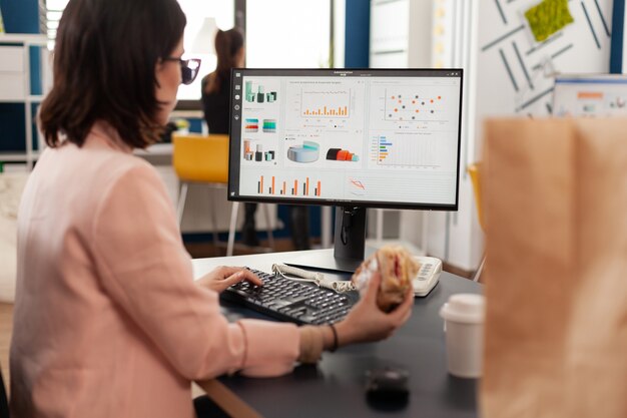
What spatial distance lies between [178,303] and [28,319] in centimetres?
29

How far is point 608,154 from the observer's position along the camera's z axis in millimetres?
698

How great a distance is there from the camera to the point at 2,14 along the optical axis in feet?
17.9

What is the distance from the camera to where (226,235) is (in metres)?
6.17

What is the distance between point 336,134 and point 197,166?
3220mm

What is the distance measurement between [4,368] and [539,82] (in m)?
3.53

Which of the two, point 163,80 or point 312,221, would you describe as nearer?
point 163,80

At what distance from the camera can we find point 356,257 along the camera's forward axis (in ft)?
6.55

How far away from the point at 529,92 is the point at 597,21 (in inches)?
26.1

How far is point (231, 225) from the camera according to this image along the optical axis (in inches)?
213

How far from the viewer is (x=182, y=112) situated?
240 inches

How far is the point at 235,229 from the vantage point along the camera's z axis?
6043mm

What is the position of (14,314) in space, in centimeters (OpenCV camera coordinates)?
(-48, 17, 131)

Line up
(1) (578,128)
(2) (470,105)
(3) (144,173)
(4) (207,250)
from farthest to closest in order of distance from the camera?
(4) (207,250)
(2) (470,105)
(3) (144,173)
(1) (578,128)

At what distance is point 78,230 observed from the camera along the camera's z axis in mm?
1114

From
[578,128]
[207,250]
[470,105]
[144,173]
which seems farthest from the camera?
[207,250]

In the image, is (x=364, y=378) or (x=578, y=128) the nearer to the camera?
(x=578, y=128)

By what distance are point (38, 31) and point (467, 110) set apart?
2900 mm

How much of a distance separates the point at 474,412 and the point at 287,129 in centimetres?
101

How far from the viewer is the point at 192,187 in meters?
5.86

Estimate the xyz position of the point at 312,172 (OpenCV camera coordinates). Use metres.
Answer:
(0.00, -0.08, 1.93)

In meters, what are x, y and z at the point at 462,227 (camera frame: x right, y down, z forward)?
(0.94, 0.11, 5.18)
